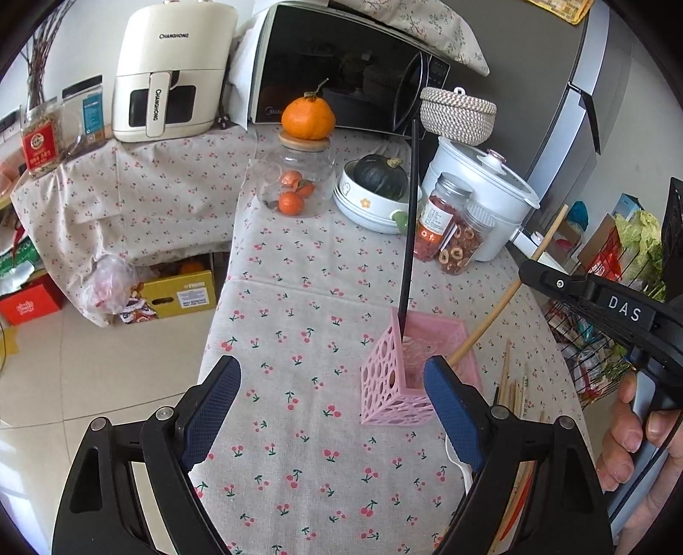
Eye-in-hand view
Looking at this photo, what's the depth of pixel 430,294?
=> I'd estimate 381 mm.
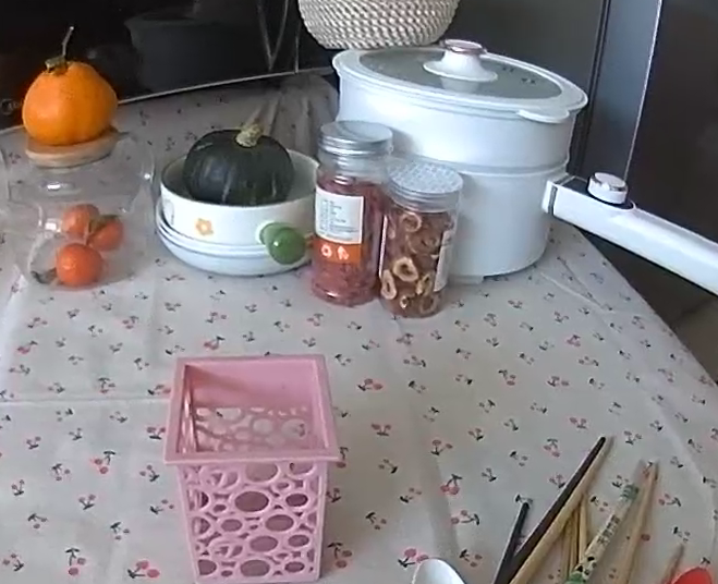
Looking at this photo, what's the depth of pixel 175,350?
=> I'd estimate 497 mm.
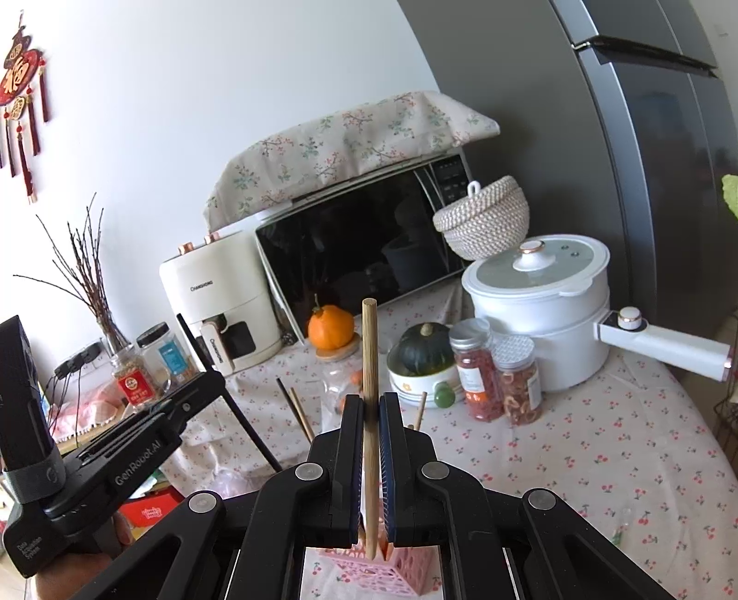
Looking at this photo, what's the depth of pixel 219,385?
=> I'd estimate 212 mm.
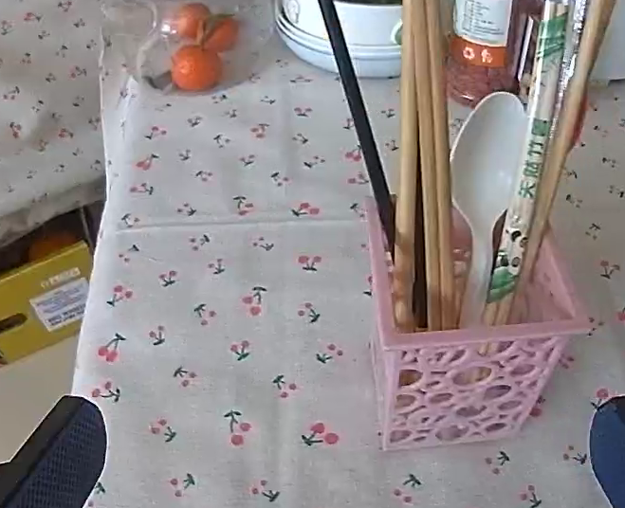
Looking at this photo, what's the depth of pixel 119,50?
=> I'd estimate 503 mm.
